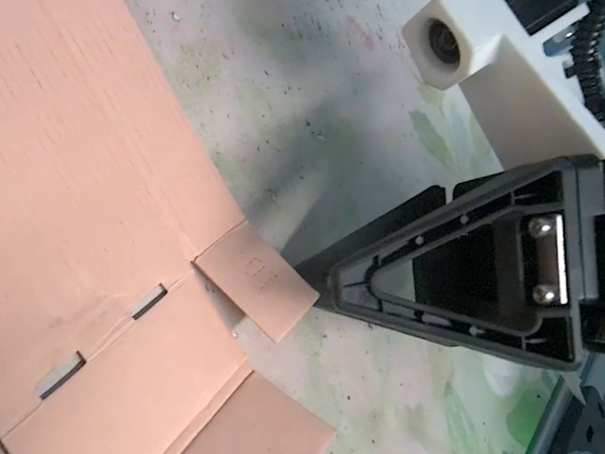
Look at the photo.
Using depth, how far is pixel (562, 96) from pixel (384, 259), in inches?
3.3in
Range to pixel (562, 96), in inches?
9.7in
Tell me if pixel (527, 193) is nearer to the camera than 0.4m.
Yes
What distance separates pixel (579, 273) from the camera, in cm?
22.4cm
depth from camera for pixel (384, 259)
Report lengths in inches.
8.7in
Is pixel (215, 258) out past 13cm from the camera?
Yes
